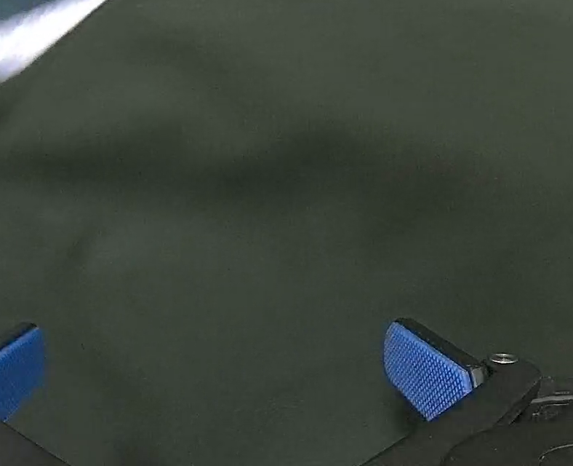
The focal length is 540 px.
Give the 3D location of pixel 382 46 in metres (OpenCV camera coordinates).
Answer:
(0.042, -0.077, 0.219)

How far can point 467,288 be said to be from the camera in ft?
0.556

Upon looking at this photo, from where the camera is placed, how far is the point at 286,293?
182mm

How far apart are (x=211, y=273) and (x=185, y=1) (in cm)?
16.1

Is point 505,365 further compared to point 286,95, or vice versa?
point 286,95

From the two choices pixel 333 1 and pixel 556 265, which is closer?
pixel 556 265

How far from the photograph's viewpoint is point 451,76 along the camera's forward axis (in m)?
0.202

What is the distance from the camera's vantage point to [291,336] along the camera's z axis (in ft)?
0.574

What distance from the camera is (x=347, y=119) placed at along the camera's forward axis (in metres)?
0.205

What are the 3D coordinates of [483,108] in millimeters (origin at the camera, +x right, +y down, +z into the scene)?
(74, -44, 191)

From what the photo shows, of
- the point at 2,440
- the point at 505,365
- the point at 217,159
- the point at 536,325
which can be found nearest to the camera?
the point at 2,440

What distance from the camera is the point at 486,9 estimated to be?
0.712 ft

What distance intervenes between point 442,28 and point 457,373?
0.161 m

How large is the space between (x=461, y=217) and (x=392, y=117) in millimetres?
47

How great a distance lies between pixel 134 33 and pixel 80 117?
0.194ft

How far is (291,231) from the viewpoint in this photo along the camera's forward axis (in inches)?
7.56

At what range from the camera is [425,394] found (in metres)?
0.123

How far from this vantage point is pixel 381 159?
0.193 m

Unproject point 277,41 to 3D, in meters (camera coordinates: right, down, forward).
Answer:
(-0.003, -0.086, 0.236)

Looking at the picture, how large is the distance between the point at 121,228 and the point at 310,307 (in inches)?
3.21

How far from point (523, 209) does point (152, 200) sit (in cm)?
13.7

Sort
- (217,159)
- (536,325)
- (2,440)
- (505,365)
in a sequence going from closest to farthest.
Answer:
(2,440) → (505,365) → (536,325) → (217,159)

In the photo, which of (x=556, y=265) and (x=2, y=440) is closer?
(x=2, y=440)
